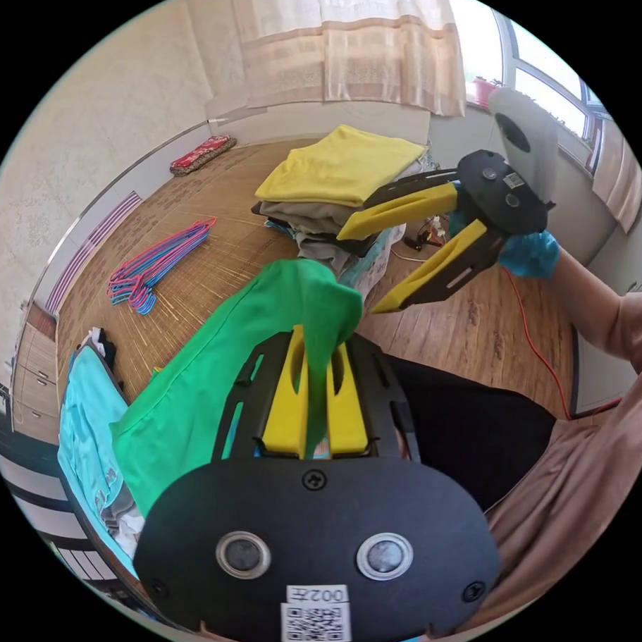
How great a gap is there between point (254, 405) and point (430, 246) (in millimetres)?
1356

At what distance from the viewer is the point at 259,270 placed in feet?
1.440

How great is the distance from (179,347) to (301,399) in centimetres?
42.0

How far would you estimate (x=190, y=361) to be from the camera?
0.983ft

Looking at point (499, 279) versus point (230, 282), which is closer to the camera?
point (230, 282)

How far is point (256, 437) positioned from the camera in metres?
0.061

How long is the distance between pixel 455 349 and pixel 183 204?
5.114 ft

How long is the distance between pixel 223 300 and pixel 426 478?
1.478ft

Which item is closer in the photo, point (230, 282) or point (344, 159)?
point (344, 159)

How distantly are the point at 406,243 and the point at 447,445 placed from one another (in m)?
1.211

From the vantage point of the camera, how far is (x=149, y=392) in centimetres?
28.4

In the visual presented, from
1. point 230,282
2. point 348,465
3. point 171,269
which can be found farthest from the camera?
point 171,269

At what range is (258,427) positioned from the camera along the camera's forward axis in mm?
64

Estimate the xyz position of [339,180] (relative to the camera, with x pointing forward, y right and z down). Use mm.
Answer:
(265, 28, -217)

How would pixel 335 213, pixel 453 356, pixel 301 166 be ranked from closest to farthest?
pixel 335 213
pixel 301 166
pixel 453 356

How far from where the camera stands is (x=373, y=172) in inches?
10.54

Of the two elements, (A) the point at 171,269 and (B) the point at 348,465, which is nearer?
(B) the point at 348,465

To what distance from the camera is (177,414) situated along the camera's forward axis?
268 millimetres

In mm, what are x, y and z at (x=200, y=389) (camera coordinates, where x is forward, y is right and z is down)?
(278, -195, 110)

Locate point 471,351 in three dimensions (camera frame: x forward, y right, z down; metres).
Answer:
(0.797, 0.726, 0.144)

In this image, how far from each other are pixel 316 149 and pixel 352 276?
0.309 metres

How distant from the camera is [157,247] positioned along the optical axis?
0.499 m

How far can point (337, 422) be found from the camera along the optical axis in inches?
2.66
